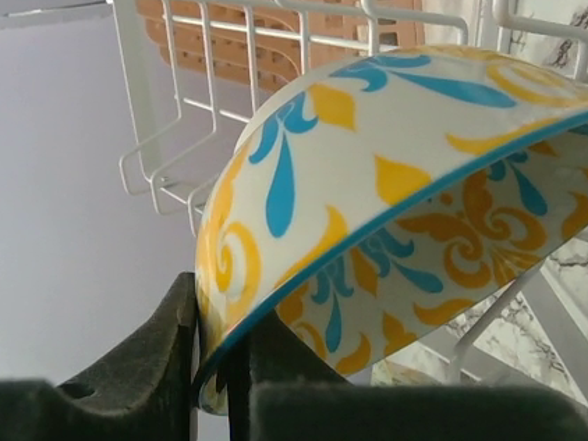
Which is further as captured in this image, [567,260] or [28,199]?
[28,199]

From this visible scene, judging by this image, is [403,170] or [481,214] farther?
[481,214]

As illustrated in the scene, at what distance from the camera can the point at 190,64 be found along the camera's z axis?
0.745m

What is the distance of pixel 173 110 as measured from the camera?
0.753 m

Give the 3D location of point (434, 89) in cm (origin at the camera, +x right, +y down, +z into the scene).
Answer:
(2.4, -2.3, 9.8)

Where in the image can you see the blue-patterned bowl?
(422, 213)

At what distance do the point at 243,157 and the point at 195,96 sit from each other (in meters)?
0.668

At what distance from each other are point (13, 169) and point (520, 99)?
0.785m

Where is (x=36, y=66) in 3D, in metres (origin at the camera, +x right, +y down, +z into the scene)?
(-0.369, -0.223, 0.754)

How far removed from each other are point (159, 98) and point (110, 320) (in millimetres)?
316

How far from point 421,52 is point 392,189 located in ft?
0.147

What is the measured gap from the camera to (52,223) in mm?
740

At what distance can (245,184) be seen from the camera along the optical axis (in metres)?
0.110

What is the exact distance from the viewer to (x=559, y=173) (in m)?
0.157

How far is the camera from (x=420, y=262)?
0.184 m

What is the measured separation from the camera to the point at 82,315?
732 mm

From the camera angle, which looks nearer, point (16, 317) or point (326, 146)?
point (326, 146)

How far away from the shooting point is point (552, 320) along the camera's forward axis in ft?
0.845
